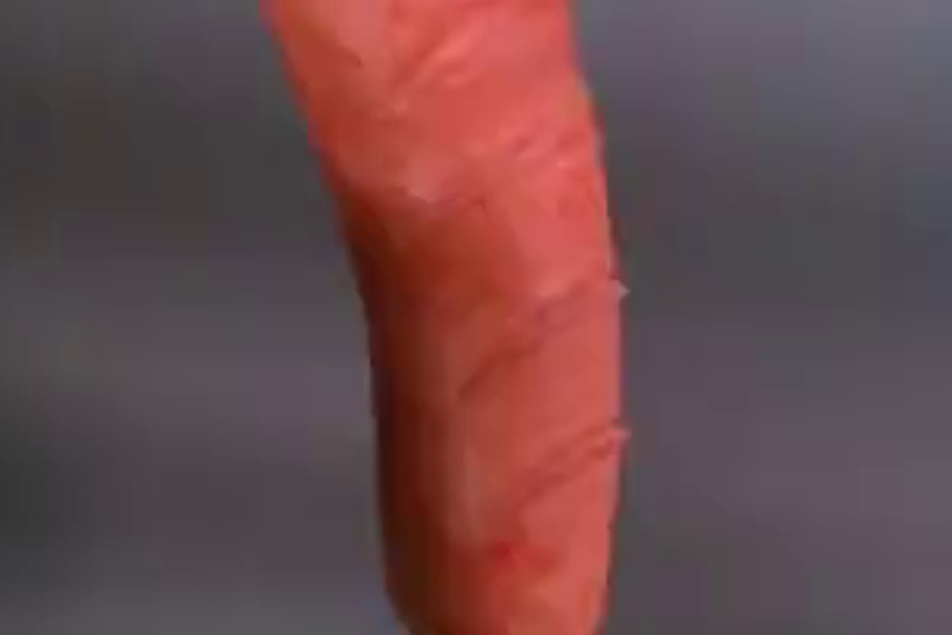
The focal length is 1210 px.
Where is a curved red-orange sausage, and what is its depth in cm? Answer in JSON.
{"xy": [465, 244], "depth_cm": 10.9}
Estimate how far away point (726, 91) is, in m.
0.291
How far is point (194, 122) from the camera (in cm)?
29.2
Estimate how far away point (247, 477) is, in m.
0.309
